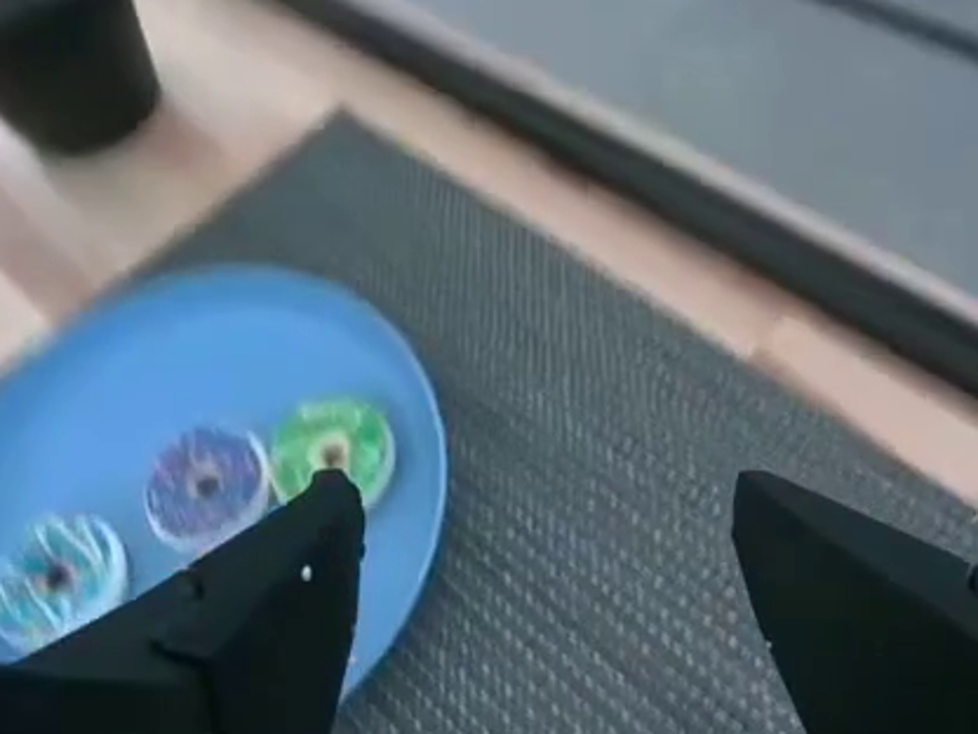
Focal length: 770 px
If you covered the half of the photo that does show the small donut at column 59, row 579, which half would stay visible, left or right?
Right.
In standard image coordinates, is the x value of the small donut at column 59, row 579 less than half the image width?
Yes.
